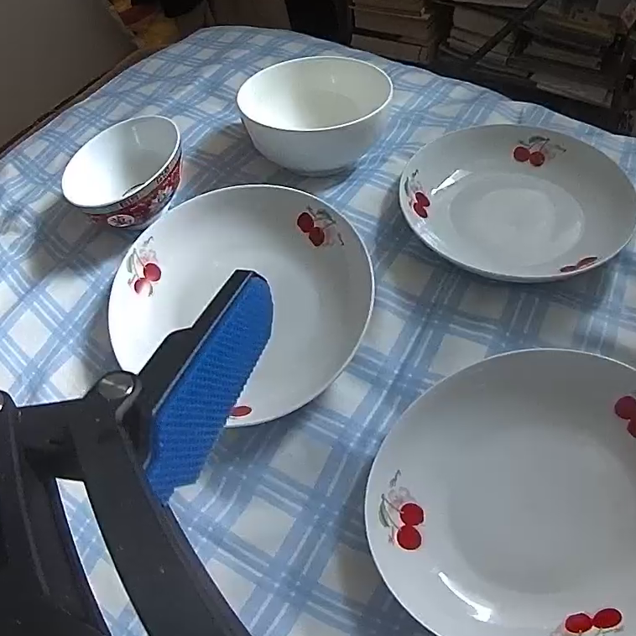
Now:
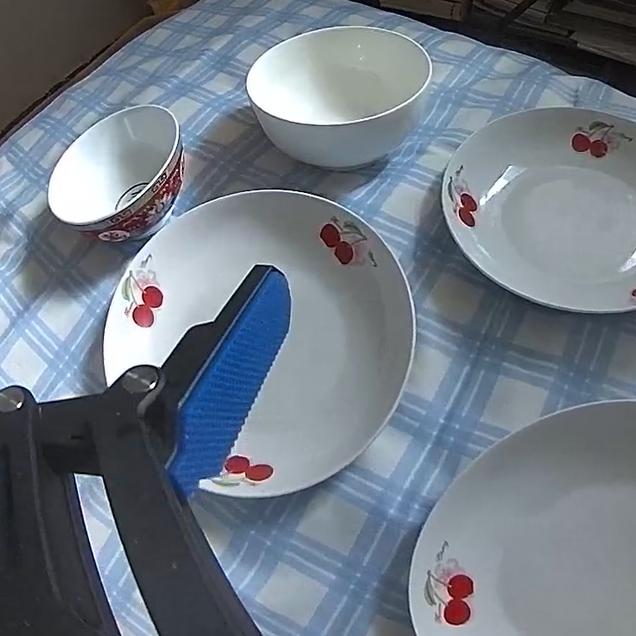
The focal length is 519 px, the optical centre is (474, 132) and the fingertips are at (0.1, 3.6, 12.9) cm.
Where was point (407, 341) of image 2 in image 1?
[367, 300]
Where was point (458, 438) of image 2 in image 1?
[410, 385]
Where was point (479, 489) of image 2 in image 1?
[426, 423]
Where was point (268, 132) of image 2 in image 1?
[254, 141]
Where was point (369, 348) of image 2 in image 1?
[336, 313]
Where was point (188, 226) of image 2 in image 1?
[185, 215]
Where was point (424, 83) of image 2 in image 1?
[385, 100]
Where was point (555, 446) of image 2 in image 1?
[492, 390]
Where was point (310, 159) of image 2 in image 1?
[290, 165]
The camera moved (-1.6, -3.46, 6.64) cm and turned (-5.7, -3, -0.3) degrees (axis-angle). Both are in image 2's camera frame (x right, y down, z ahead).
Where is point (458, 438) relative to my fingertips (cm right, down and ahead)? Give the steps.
Match in image 1: (410, 385)
Lens distortion: too large to triangulate
Depth ≈ 23.4 cm
Right of the camera ≈ -0.8 cm
Down from the camera ≈ 15.8 cm
Offset = (right, down, depth) − fingertips = (-0.8, 15.8, 23.4) − (0.1, 3.6, 12.9) = (-0.9, 12.2, 10.5) cm
Between the fingers? no
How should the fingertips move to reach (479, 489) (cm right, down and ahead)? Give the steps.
Match in image 1: (426, 423)
Lens distortion: too large to triangulate
Depth ≈ 20.5 cm
Right of the camera ≈ 0.2 cm
Down from the camera ≈ 17.1 cm
Offset = (right, down, depth) − fingertips = (0.2, 17.1, 20.5) − (0.1, 3.6, 12.9) = (0.1, 13.5, 7.6) cm
Between the fingers? no
